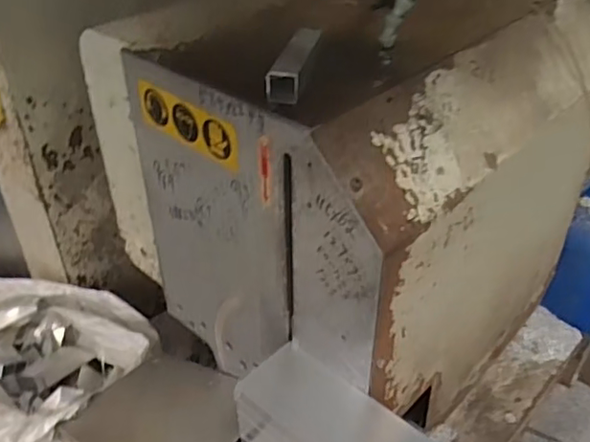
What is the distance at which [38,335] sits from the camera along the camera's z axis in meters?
1.079

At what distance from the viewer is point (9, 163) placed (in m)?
1.039

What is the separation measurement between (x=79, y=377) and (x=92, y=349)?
5.9cm

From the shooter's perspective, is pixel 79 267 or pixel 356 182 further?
pixel 79 267

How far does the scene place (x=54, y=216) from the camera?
1031mm

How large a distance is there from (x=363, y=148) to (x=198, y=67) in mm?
184

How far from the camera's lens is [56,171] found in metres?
1.004

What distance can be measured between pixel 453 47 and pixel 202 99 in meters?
0.255

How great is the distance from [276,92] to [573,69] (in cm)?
39.9

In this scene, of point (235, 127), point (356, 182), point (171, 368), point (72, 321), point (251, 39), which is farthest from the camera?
point (72, 321)

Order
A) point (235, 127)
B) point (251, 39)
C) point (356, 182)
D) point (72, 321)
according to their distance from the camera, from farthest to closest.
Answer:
1. point (72, 321)
2. point (251, 39)
3. point (235, 127)
4. point (356, 182)

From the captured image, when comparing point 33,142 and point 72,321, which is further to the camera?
point 72,321

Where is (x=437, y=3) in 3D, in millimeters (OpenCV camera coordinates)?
(169, -258, 712)

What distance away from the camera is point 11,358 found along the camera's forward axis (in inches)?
41.04

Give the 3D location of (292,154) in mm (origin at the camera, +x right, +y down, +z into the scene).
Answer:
(-2, -55, 496)

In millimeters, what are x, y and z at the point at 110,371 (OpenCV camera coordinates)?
(-323, 264, 1046)

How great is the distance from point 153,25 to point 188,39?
70 mm

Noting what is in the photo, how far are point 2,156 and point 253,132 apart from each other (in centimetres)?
71.2

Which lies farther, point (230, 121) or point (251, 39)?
point (251, 39)

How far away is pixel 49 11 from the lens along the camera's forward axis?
878 millimetres

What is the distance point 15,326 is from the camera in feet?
3.699

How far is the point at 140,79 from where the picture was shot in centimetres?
60.5

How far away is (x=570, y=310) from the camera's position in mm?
1128
